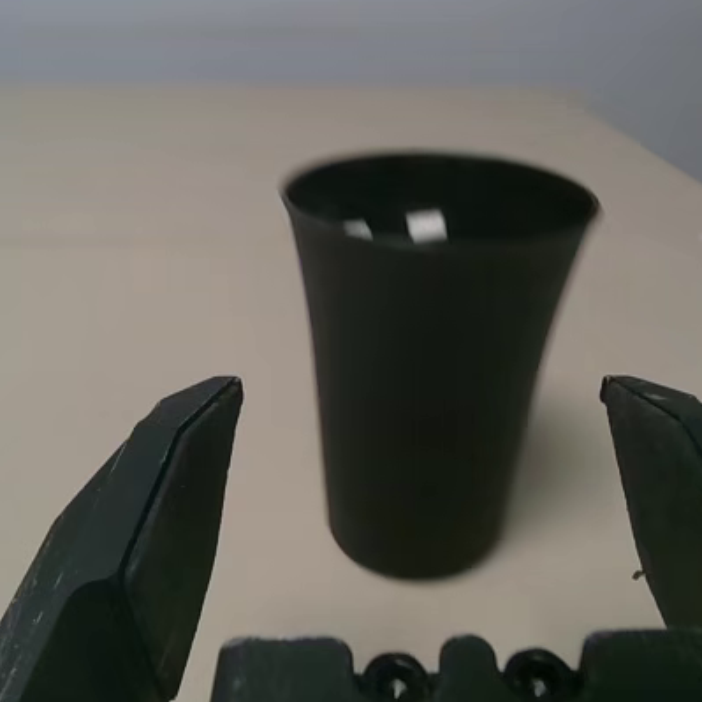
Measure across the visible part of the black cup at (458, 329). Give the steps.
Real size ≈ 12.7 cm
Edge pixels: (433, 153), (491, 550)
Size in the image = √((491 - 433)² + (550 - 153)²) = 401 px
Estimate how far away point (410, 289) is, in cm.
16.2
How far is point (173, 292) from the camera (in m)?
0.395
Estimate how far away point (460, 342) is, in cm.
17.0
